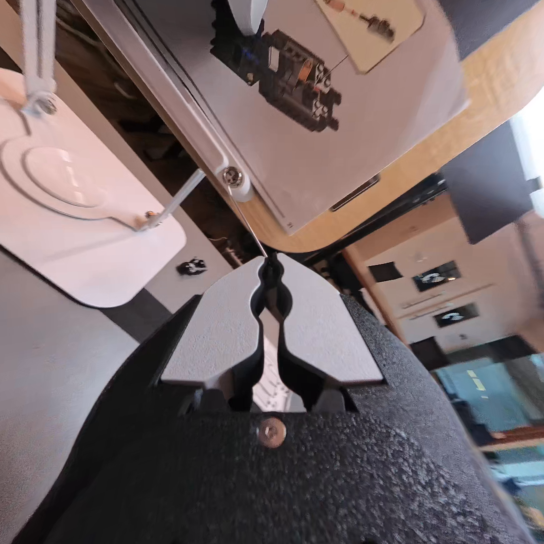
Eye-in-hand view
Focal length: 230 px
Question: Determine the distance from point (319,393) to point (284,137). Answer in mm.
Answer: 124 millimetres

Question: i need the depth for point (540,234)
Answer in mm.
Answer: 3718 millimetres

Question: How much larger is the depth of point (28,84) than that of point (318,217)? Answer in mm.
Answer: 34 millimetres

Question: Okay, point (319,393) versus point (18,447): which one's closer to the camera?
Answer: point (319,393)

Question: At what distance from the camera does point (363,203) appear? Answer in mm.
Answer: 160 millimetres

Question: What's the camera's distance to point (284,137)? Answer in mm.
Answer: 125 millimetres

